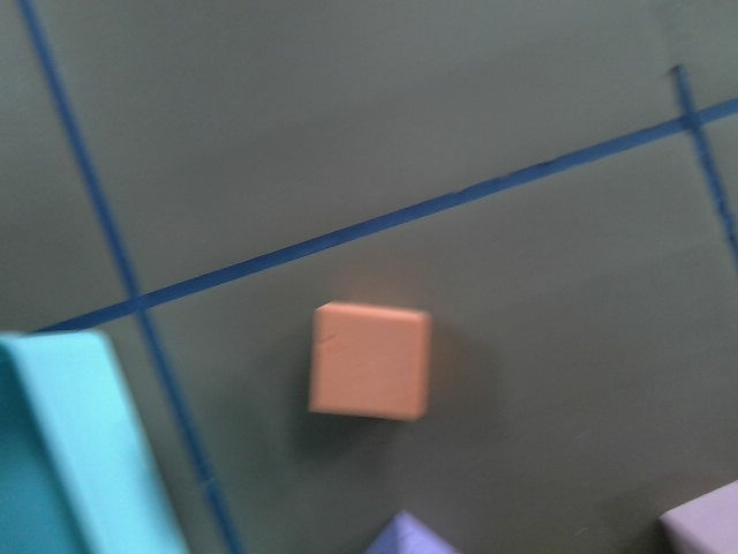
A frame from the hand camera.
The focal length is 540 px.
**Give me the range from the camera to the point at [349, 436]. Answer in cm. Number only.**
37.1

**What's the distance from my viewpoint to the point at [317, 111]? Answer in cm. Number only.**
36.4

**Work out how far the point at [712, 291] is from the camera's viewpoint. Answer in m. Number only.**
0.366

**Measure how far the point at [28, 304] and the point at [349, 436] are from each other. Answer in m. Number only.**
0.241

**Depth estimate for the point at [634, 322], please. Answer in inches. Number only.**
14.4

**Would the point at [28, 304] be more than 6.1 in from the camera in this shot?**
yes

